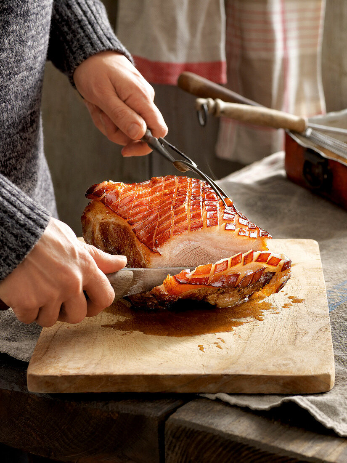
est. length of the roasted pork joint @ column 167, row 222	18.6 cm
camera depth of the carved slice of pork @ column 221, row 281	69.6 cm
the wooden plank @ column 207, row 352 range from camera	64.3 cm
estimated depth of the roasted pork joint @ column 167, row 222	73.1 cm
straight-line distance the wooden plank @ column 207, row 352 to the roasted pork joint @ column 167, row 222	14.7 cm
